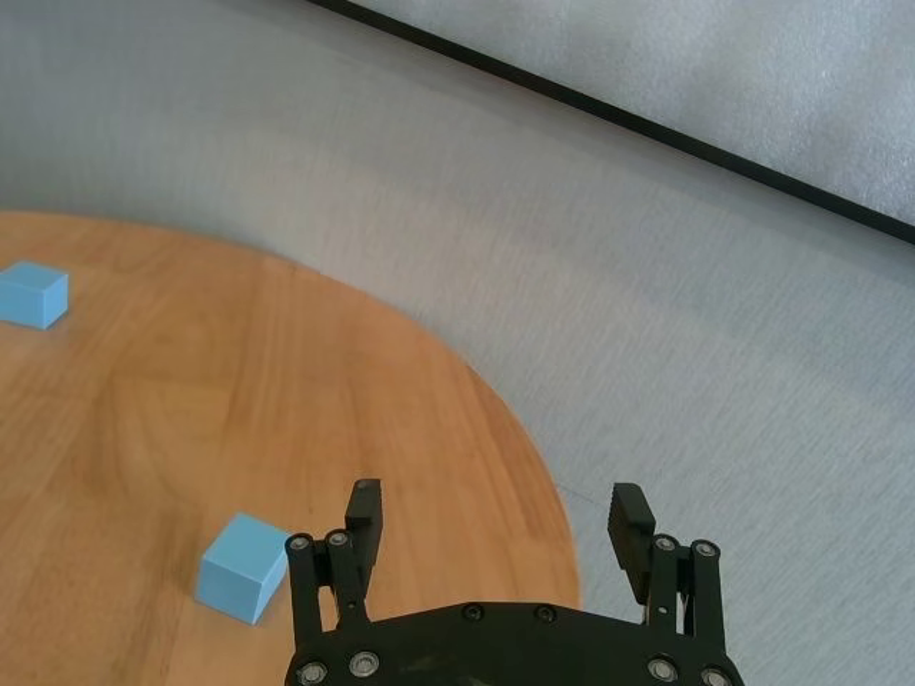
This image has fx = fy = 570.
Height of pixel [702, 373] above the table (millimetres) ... 66
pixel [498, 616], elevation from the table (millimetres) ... 166
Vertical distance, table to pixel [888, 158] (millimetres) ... 281
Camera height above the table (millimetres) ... 252
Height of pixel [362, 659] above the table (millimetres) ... 158
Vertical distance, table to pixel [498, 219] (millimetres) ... 124
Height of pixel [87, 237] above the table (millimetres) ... 0
